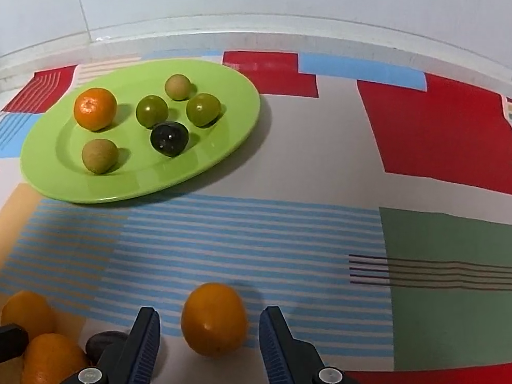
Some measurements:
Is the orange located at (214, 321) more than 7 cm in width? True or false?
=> False.
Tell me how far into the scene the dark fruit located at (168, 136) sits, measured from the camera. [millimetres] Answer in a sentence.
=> Measured from the camera, the dark fruit located at (168, 136) is 220 mm away.
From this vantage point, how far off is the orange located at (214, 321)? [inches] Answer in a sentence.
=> From the viewpoint of this photo, the orange located at (214, 321) is 5.2 in away.
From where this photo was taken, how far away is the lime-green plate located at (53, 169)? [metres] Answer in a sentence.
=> In camera coordinates, the lime-green plate located at (53, 169) has a depth of 0.234 m.
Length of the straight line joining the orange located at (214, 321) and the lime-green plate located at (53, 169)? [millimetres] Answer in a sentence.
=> The real-world distance between the orange located at (214, 321) and the lime-green plate located at (53, 169) is approximately 186 mm.
